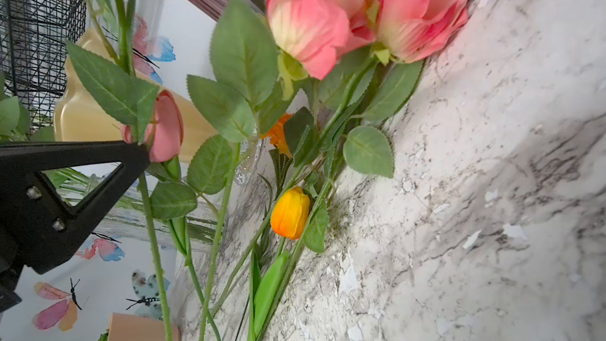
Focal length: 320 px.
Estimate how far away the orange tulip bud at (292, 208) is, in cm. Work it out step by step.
Actual size ≈ 4.4 cm
Endpoints: (282, 236), (301, 189)
Size in the image = √((301 - 282)² + (236 - 189)²) = 51 px
Depth = focal length · actual size / size in the image = 320 · 4.4 / 51 = 27.6 cm
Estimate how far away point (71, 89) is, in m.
0.323
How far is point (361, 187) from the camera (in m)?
0.248
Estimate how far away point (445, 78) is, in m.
0.200
